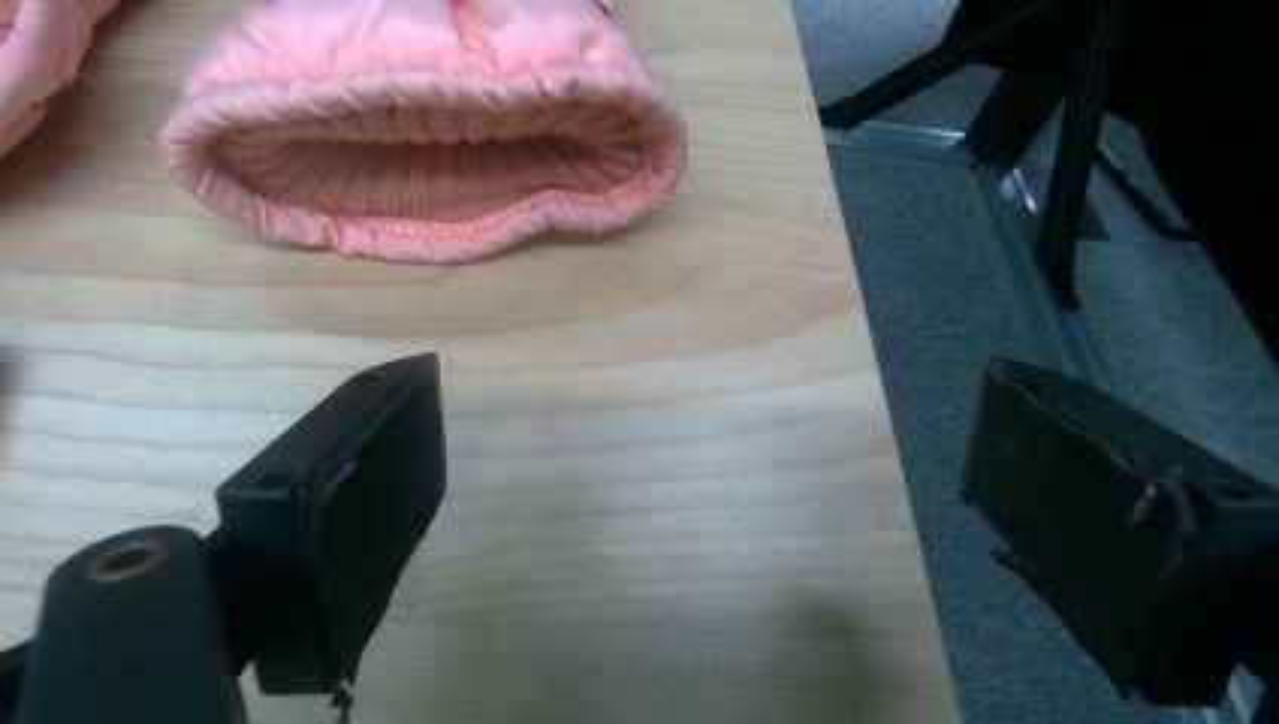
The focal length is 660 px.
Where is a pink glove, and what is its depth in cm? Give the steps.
Position in the image: (402, 128)
Opposite edges: (164, 131), (683, 131)
Apparent span = 683 − 164 = 519 px
True span ≈ 9.7 cm
Depth = focal length × true span ÷ apparent span = 660 × 9.7 ÷ 519 = 12.3 cm
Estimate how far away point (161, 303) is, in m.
0.138
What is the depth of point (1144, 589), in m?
0.065
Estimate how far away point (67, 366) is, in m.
0.128
